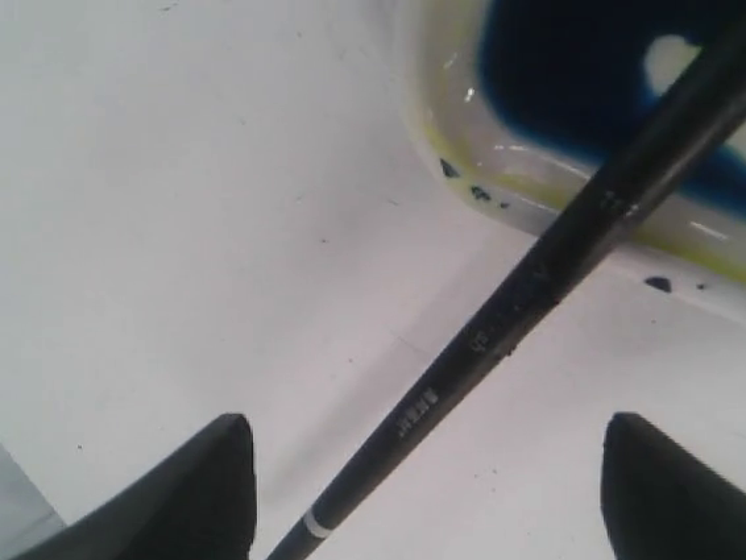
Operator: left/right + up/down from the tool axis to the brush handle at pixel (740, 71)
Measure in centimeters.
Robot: 5.0cm right / 6.7cm up.
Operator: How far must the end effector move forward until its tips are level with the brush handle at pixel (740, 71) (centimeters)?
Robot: About 0.9cm.
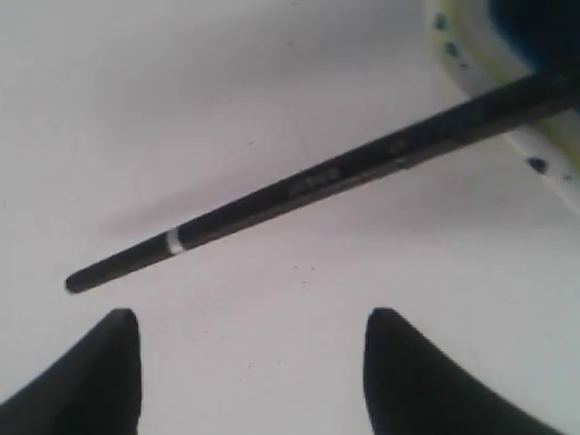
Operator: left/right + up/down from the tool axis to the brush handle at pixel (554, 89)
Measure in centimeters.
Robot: 7.5cm right / 5.0cm up.
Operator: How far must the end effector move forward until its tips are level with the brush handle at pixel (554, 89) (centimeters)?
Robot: About 3.6cm.
